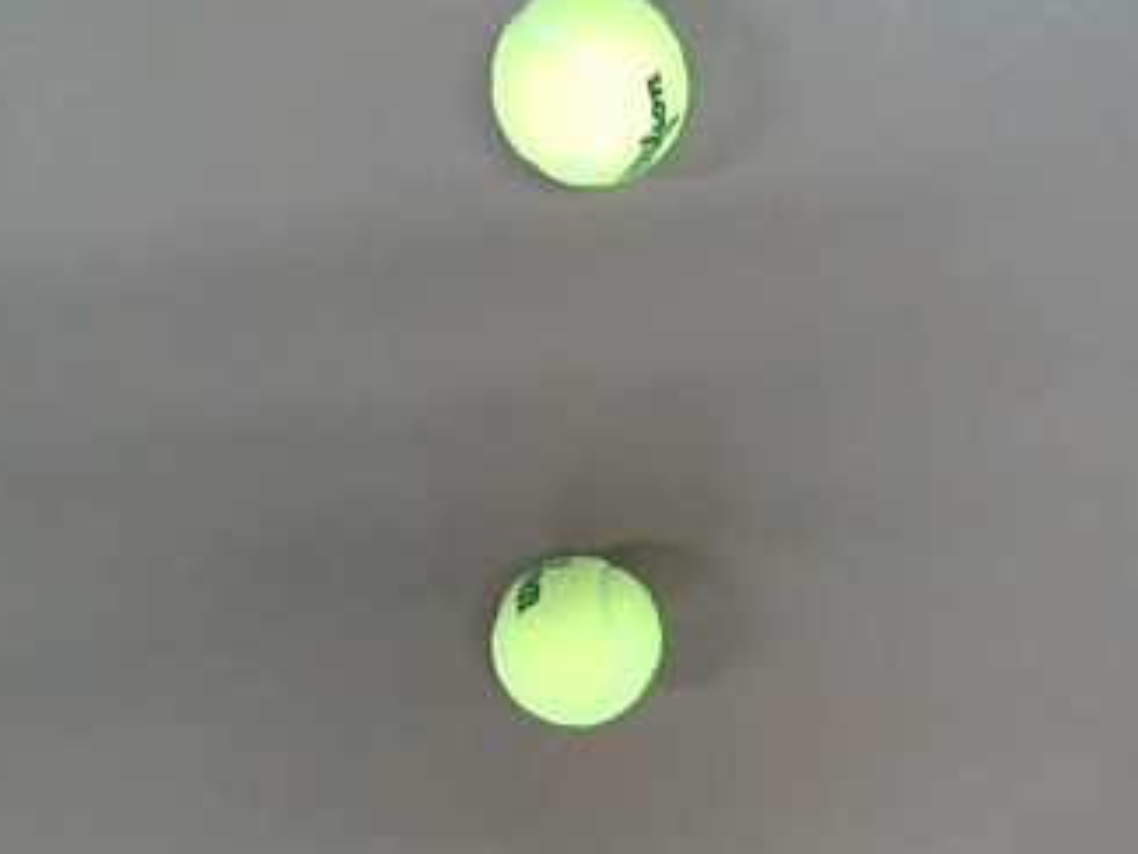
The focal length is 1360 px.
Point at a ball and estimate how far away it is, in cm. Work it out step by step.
Pixel: (590, 71)
Opposite edges: (519, 12), (661, 153)
Apparent span = sqrt((661 - 519)**2 + (153 - 12)**2) = 200 px
Real span ~ 6.5 cm
Distance from the camera = focal length * real span / apparent span = 1360 * 6.5 / 200 = 44.2 cm
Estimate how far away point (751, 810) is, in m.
0.607
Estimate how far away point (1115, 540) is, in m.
0.559
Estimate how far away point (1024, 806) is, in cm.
60.4
